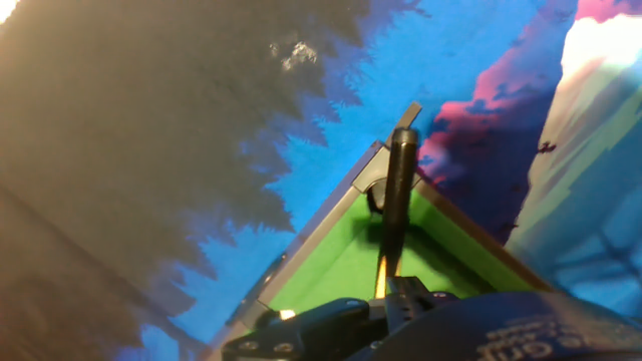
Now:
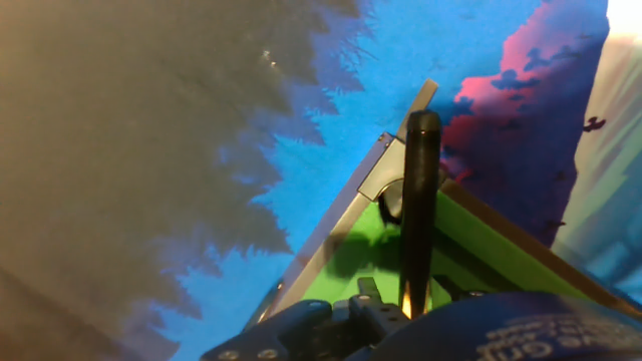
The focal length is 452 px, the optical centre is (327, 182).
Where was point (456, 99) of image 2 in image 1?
[436, 119]
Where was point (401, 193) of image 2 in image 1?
[385, 190]
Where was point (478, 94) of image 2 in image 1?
[454, 117]
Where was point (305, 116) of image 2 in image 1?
[313, 122]
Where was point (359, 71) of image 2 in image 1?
[360, 90]
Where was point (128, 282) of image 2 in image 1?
[158, 245]
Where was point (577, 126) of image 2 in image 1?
[532, 149]
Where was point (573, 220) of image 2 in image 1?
[524, 223]
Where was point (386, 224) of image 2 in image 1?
[372, 212]
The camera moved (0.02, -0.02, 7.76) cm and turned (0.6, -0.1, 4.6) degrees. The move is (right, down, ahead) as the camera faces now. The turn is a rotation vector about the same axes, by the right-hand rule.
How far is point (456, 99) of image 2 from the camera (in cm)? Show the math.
Match in image 1: (436, 119)
Lens distortion: small
Corrected for the turn = (436, 119) rotated by (-0.6, 0.1, -4.6) degrees = (431, 115)
Parallax in x = 431 - 456 = -25 px
Pixels from centre = 431 - 327 = 104 px
Depth = (focal length × move right - pixels from centre × move ahead) / parallax = (452 × 0.02 - 104 × 7.76) / (-25) = (9.04 - 807.04) / (-25) = -798 / (-25) = 31.9 cm
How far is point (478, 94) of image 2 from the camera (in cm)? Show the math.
Match in image 1: (454, 117)
Lens distortion: small
Corrected for the turn = (454, 117) rotated by (-0.6, 0.1, -4.6) degrees = (449, 112)
Parallax in x = 449 - 478 = -29 px
Pixels from centre = 449 - 327 = 122 px
Depth = (focal length × move right - pixels from centre × move ahead) / parallax = (452 × 0.02 - 122 × 7.76) / (-29) = (9.04 - 946.72) / (-29) = -937.68 / (-29) = 32.3 cm
